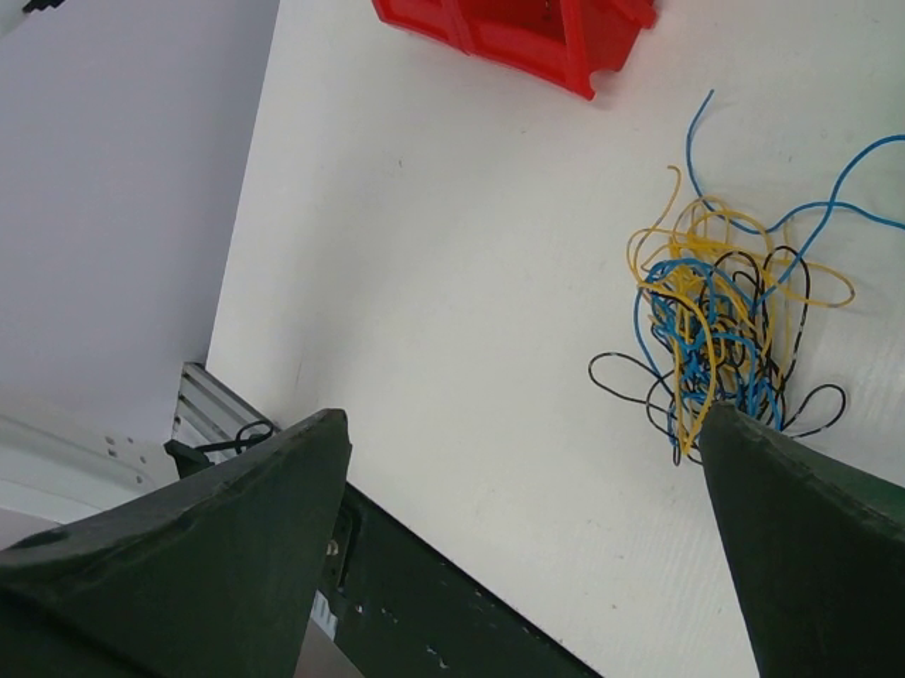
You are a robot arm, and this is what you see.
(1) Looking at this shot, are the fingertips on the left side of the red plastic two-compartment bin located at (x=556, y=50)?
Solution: yes
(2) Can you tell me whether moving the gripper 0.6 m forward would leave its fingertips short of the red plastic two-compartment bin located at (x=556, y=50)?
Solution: no
